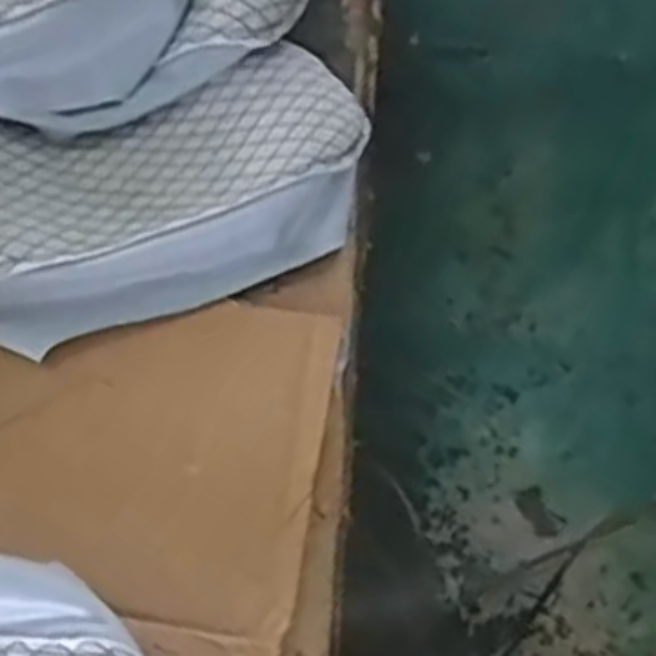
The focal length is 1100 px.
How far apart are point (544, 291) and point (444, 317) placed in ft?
0.48

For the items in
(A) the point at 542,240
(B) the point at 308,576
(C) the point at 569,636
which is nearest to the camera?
(B) the point at 308,576

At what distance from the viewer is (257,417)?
671 millimetres

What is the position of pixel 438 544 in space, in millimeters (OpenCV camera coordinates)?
(140, 273, 1376)

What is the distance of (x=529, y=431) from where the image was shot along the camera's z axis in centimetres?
146.3

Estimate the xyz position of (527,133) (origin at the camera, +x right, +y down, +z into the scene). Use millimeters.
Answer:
(295, -286, 1661)

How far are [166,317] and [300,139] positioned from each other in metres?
0.14

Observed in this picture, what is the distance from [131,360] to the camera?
674 millimetres

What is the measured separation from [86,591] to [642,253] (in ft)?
3.77

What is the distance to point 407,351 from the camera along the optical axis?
1.49 meters

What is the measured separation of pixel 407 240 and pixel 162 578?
0.98 metres

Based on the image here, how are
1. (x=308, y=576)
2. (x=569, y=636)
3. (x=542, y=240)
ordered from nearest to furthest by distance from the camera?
1. (x=308, y=576)
2. (x=569, y=636)
3. (x=542, y=240)

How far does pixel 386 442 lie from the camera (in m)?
1.44

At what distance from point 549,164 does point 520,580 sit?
24.62 inches

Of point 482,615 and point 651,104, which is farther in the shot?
point 651,104

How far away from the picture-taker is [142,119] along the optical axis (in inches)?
29.25

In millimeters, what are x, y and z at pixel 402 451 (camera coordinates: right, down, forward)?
(98, 162, 1436)

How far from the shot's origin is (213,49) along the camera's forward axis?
2.378 ft

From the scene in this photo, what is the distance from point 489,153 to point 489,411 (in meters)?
0.41

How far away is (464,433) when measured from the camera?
145.7cm

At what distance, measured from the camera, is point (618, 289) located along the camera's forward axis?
1544mm

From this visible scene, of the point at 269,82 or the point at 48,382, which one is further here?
the point at 269,82

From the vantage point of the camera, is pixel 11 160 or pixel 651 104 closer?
pixel 11 160
